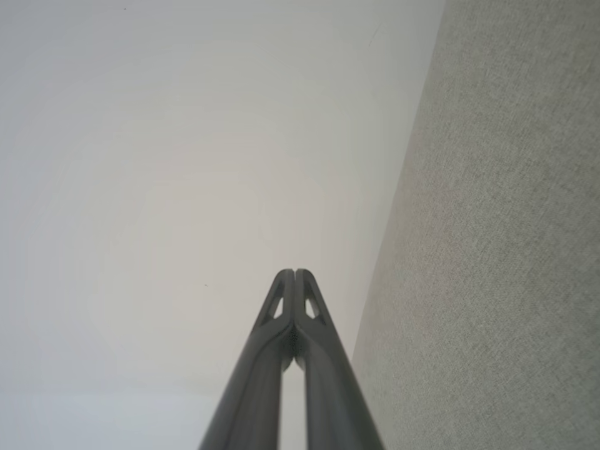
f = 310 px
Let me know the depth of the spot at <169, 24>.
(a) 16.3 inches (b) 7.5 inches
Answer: (a)
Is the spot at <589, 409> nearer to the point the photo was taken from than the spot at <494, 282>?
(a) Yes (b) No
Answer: (a)
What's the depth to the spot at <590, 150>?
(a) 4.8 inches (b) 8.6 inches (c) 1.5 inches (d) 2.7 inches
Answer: (a)
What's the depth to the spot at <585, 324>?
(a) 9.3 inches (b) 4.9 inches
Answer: (b)
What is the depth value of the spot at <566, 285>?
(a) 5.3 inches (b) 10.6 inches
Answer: (a)
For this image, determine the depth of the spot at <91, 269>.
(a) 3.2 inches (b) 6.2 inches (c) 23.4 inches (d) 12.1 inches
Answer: (c)
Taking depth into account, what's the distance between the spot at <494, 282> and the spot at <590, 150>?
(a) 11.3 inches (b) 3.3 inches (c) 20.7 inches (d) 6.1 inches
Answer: (b)
